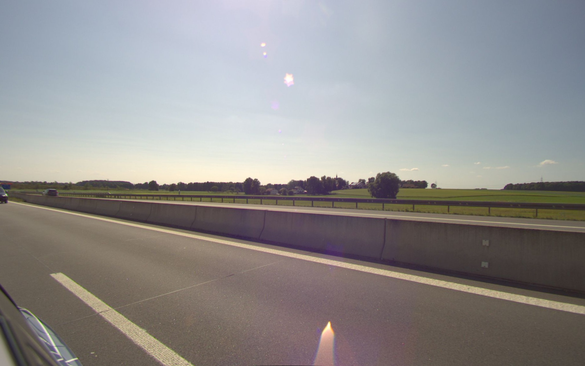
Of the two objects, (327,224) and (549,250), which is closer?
(549,250)

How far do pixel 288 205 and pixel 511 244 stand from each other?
21048 mm

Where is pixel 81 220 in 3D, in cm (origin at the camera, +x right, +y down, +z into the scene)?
(-963, 173, 1421)

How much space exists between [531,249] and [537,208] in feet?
43.6

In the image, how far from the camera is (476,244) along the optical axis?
5044 millimetres

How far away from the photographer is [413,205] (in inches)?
737

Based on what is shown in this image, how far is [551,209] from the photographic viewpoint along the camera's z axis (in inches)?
571

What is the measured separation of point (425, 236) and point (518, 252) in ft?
4.49

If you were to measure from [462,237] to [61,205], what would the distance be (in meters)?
26.5

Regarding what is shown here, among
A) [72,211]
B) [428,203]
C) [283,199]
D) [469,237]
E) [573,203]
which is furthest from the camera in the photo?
[283,199]

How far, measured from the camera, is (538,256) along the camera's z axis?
4.50m

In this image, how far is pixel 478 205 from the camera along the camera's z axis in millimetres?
16461

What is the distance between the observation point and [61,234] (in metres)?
9.92

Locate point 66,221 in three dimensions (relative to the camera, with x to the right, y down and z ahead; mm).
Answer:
(-10014, 1738, 13738)

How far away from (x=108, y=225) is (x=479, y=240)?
12.6 metres

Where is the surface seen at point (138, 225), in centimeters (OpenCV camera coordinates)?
(-590, 168, 1200)

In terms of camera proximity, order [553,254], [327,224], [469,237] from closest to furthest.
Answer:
1. [553,254]
2. [469,237]
3. [327,224]

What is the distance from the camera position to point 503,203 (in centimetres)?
1573

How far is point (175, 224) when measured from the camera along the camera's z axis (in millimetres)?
11230

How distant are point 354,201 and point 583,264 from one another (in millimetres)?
17244

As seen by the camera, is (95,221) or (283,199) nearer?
(95,221)

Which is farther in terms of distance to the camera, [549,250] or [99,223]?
[99,223]

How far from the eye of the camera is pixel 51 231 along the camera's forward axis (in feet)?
34.6
